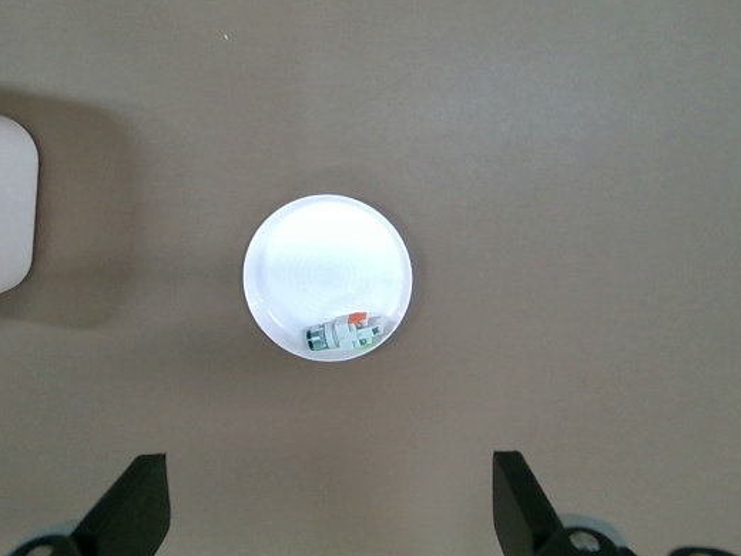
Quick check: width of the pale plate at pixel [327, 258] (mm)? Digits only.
183
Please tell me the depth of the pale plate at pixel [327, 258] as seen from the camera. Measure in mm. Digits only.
609
